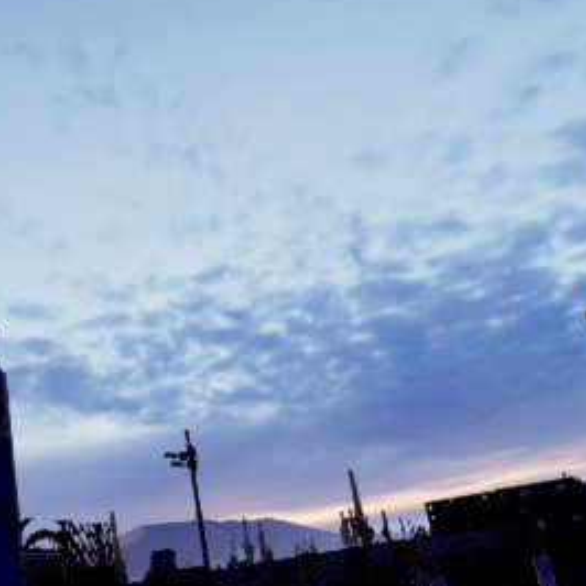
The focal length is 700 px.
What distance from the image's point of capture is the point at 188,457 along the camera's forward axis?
44.3m

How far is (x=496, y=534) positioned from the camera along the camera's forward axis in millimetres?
57541

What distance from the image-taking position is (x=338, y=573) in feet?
188

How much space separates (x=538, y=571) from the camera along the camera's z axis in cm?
3167

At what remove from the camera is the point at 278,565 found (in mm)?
57725
